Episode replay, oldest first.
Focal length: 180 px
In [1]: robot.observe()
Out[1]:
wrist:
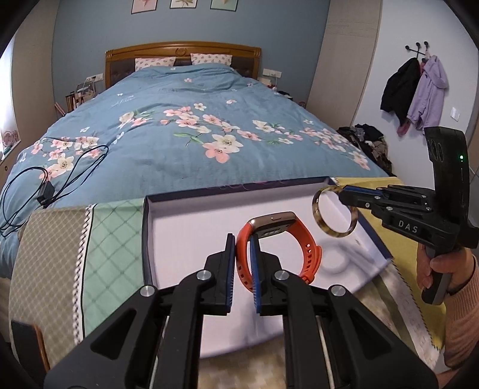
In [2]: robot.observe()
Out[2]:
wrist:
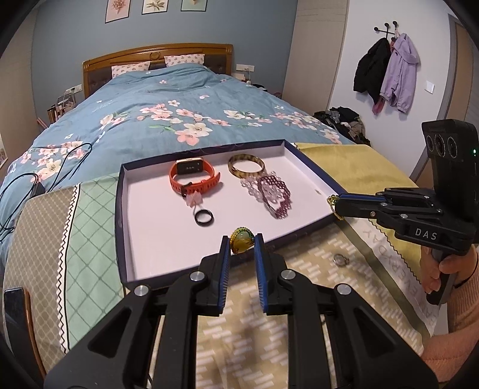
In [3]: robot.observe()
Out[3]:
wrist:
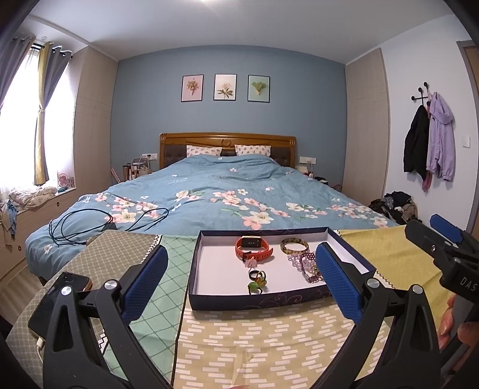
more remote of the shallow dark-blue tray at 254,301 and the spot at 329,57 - the spot at 329,57
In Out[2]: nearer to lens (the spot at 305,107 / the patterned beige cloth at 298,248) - the patterned beige cloth at 298,248
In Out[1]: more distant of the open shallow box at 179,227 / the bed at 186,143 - the bed
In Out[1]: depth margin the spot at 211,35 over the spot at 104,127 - 87.7 cm
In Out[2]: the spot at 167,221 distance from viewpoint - 20.6 cm
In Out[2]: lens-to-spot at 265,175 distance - 29.0 cm
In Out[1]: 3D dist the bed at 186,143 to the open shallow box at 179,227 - 30.1 cm
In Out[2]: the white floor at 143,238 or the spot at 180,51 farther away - the spot at 180,51
